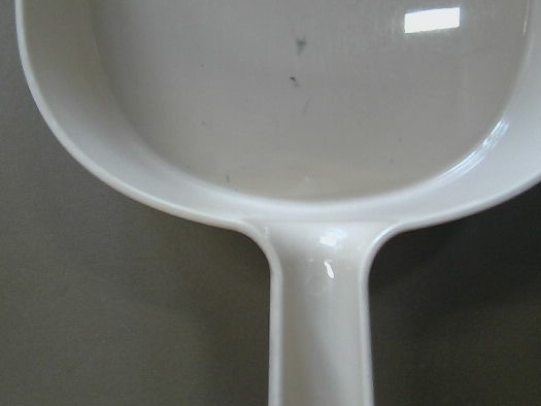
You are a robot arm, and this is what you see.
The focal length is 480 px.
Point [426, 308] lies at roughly 20.9 centimetres from the camera.
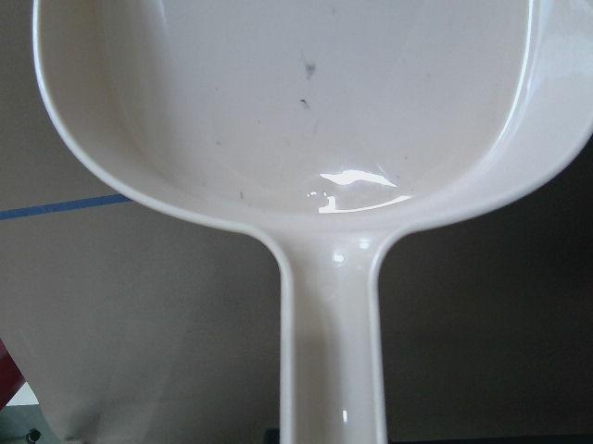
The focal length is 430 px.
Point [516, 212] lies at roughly 42.7 centimetres from the camera.
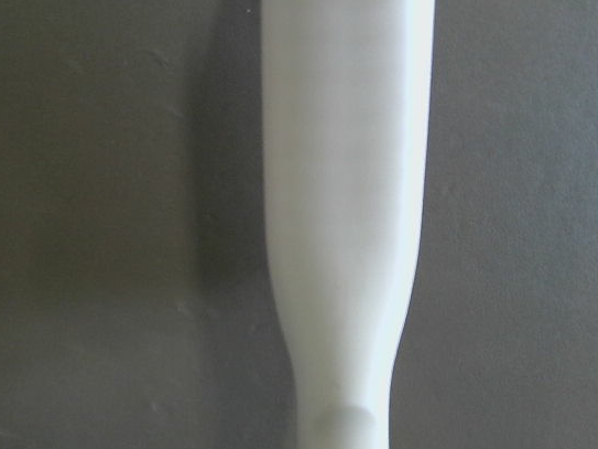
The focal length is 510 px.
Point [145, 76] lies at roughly 18.9 centimetres from the camera.
